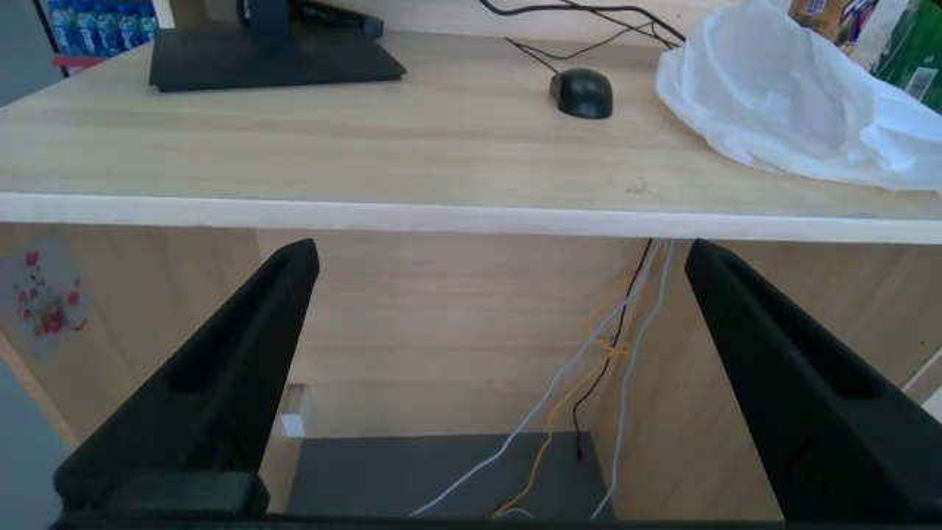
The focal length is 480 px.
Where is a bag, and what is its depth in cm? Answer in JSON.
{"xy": [789, 109], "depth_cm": 34.3}
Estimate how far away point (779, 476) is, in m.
0.095
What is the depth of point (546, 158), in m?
0.360
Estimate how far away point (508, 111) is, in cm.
43.4
